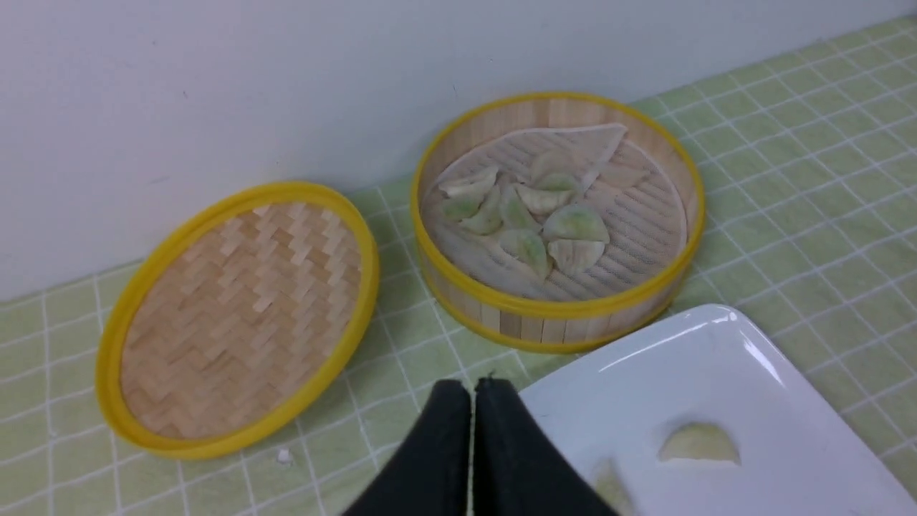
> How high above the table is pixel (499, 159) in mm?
31 mm
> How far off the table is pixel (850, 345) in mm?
0 mm
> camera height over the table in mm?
493 mm
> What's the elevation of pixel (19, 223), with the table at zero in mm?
82 mm
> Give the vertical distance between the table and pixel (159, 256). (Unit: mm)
21 mm
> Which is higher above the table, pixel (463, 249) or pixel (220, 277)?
Pixel (463, 249)
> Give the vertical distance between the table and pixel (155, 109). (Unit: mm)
157 mm
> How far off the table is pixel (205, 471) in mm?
0 mm
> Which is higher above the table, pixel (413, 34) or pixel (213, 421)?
Pixel (413, 34)
